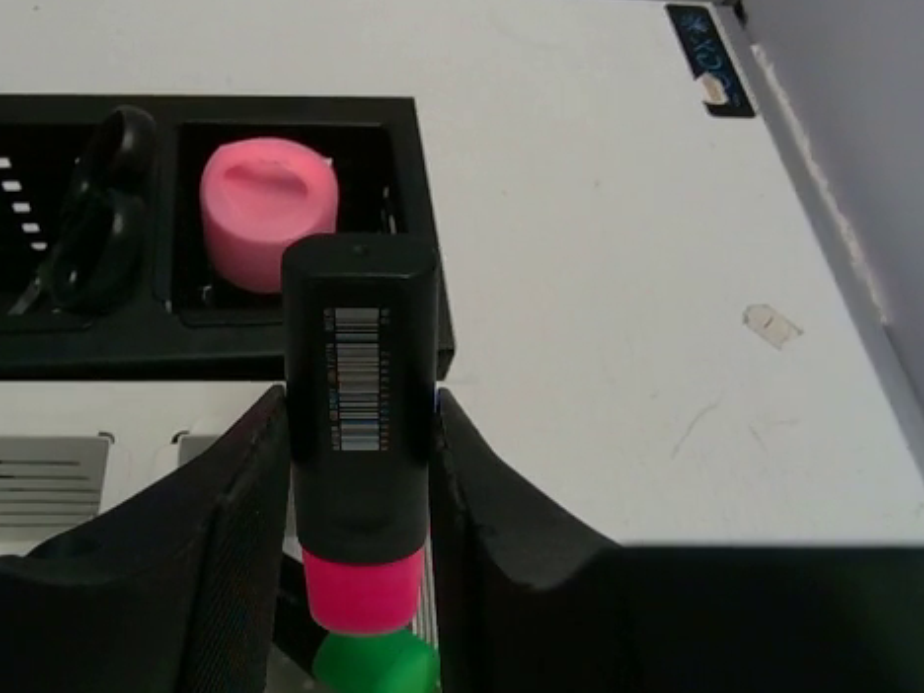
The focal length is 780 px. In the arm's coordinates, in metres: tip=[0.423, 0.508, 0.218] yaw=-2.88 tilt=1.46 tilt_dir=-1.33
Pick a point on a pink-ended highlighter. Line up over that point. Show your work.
Pink-ended highlighter: at (360, 291)
Spot straight below the gripper: (360, 407)
Gap right in the image ≈ -0.004 m
Gap up in the image ≈ 0.000 m
Image right, in the arm's axes = (cos(yaw), sin(yaw)) = (cos(-2.88), sin(-2.88)) = (-0.966, -0.259)
Image up, in the arm's axes = (-sin(yaw), cos(yaw)) = (0.259, -0.966)
Move = gap right * image right + gap up * image up = -0.004 * (-0.966, -0.259) + 0.000 * (0.259, -0.966) = (0.004, 0.001) m
New position = tip + move = (0.423, 0.508) + (0.004, 0.001) = (0.427, 0.509) m
Length of the move = sqrt(0.004^2 + 0.001^2) = 0.004 m
Lined up before the move (within 0.02 m)? 0.004 < 0.02, so yes
